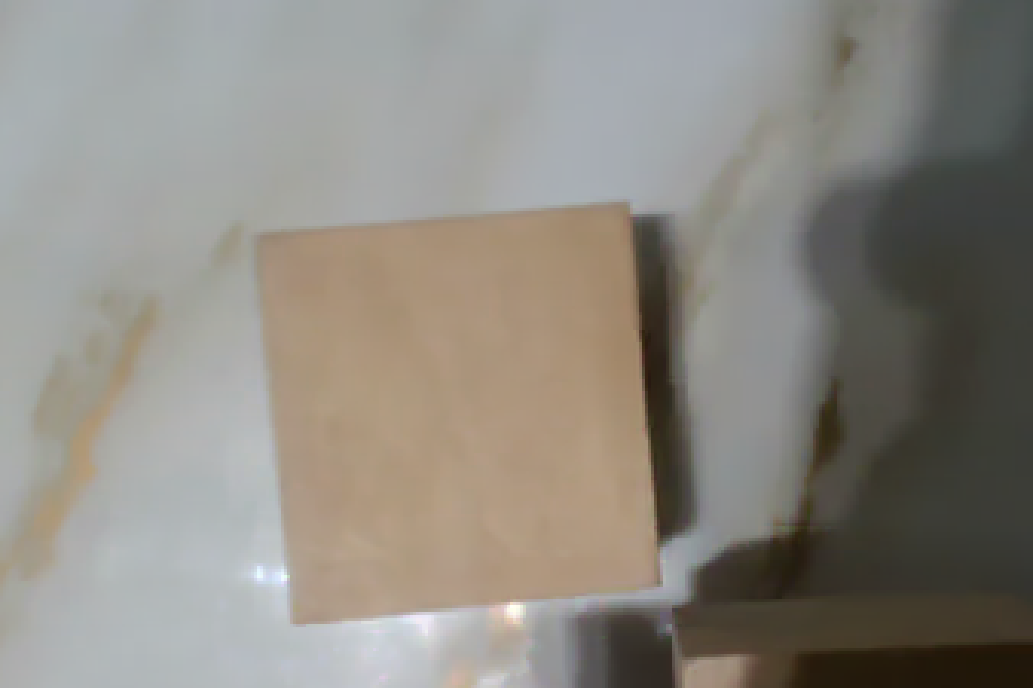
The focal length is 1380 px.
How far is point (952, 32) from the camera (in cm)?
27.0
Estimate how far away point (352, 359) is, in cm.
21.1
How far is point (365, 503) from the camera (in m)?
0.212
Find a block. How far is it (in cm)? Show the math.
Position in the image: (450, 325)
Edge pixels: (442, 222), (477, 603)
Size in the image = √((477 - 442)² + (603 - 222)²) = 383 px
Actual size ≈ 5.9 cm
Distance = focal length × actual size / size in the image = 1380 × 5.9 / 383 = 21.3 cm
